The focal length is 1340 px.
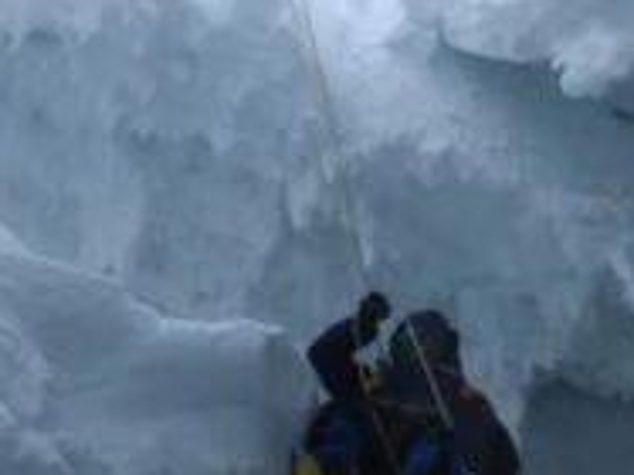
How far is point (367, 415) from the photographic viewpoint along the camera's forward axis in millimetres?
4633

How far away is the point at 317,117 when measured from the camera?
7820 mm

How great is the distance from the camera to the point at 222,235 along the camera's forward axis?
8437 millimetres

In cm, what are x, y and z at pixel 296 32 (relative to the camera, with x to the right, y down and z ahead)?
(-11, -120, 782)

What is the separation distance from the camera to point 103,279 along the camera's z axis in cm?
487

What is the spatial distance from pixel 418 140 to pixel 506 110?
1.86 feet

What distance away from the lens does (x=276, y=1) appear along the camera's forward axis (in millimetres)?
7785

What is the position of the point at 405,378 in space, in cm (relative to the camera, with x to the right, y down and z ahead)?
(33, 51, 494)

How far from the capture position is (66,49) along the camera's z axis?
8101 mm

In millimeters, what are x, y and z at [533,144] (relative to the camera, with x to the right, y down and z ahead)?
(1251, -537, 7624)

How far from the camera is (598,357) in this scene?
8.28 metres

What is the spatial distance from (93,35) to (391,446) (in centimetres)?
402

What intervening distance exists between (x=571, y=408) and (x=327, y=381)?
465 cm

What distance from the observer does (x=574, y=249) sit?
7515 millimetres

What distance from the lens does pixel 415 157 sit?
7668mm
